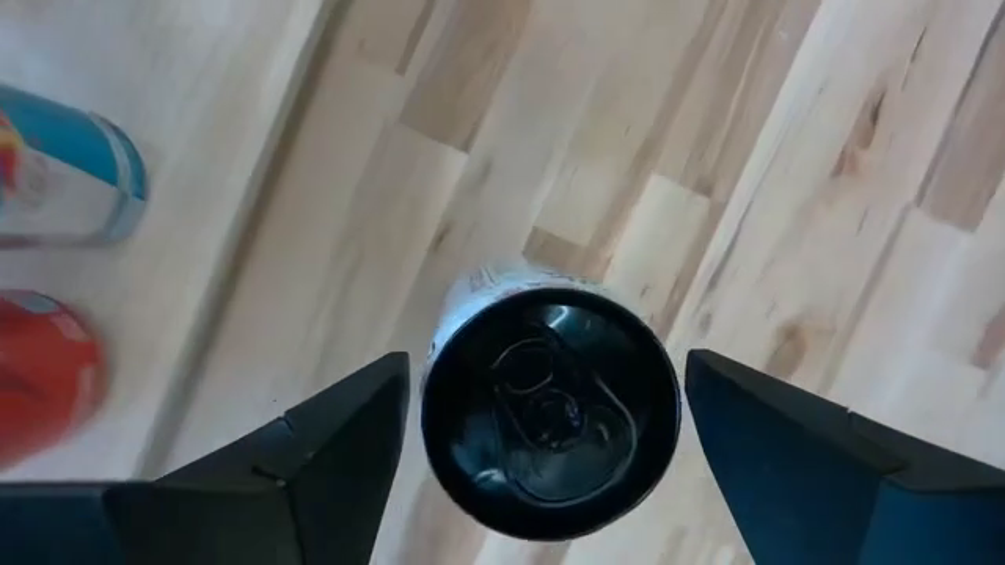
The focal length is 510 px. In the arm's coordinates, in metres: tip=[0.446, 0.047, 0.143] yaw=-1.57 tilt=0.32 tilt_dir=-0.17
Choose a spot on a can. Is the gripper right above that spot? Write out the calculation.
Can: at (71, 164)
Spot straight below the gripper: (552, 375)
Error right in the picture ≈ -0.143 m
Error up in the picture ≈ 0.055 m
Picture right, in the arm's axes = (cos(yaw), sin(yaw)) = (cos(-1.57), sin(-1.57)) = (0.001, -1.000)
Picture up, in the arm's axes = (-sin(yaw), cos(yaw)) = (1.000, 0.001)
Move = error right × picture right + error up × picture up = -0.143 × (0.001, -1.000) + 0.055 × (1.000, 0.001) = (0.055, 0.143) m
Goal = tip + move = (0.446, 0.047) + (0.055, 0.143) = (0.501, 0.190) m
Length of the move = √(0.055² + 0.143²) = 0.153 m
Lined up (within 0.02 m)? 0.153 ≥ 0.02, so no
